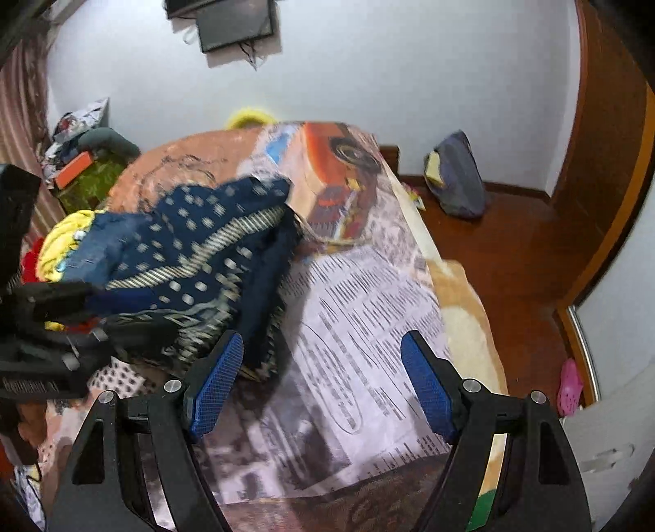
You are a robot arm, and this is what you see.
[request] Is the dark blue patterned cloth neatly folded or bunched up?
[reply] It is bunched up in a loose heap.
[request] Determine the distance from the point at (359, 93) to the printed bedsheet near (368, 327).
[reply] 1.286 meters
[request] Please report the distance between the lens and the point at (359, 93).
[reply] 1.065 meters
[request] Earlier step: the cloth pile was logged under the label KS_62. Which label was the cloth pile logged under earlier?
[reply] KS_62
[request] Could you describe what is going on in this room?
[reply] A black two-fingered gripper with blue pads is held over a bed covered with a printed sheet. A heap of dark patterned cloth and other fabric lies on the left side of the bed. Beyond it are a pale wall, a reddish-brown floor and a grey and yellow bag.
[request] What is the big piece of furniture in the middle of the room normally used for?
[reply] Sleeping or resting
